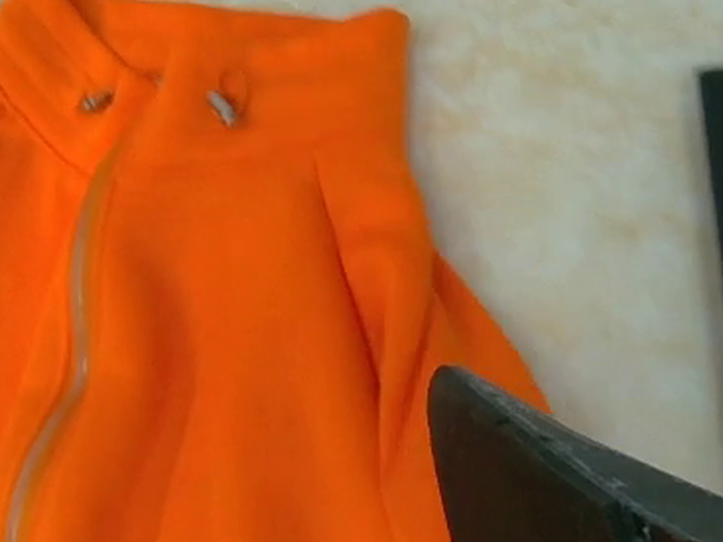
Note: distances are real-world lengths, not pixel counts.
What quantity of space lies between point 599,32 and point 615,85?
31 mm

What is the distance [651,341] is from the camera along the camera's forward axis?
40.5 centimetres

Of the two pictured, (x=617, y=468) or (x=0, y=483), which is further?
(x=0, y=483)

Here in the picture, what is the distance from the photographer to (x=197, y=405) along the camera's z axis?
1.333 ft

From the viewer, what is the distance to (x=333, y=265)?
16.40 inches

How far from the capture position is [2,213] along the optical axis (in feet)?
1.474

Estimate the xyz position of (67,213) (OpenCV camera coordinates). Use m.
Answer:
(-0.163, -0.032, 0.453)

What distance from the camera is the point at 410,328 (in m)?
0.382

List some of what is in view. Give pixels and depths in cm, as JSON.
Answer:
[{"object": "jacket", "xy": [237, 377], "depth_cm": 40.4}]

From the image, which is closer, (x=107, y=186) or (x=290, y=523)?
(x=290, y=523)

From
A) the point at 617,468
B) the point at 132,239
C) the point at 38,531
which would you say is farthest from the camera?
the point at 132,239

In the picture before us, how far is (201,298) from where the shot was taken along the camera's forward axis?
1.388ft

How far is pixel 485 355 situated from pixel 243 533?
135 millimetres

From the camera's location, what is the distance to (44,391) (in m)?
0.416

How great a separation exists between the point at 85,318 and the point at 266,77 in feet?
0.518

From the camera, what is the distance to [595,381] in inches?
15.86

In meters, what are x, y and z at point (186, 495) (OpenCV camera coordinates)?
(-0.083, 0.106, 0.393)

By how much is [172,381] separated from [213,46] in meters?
0.188
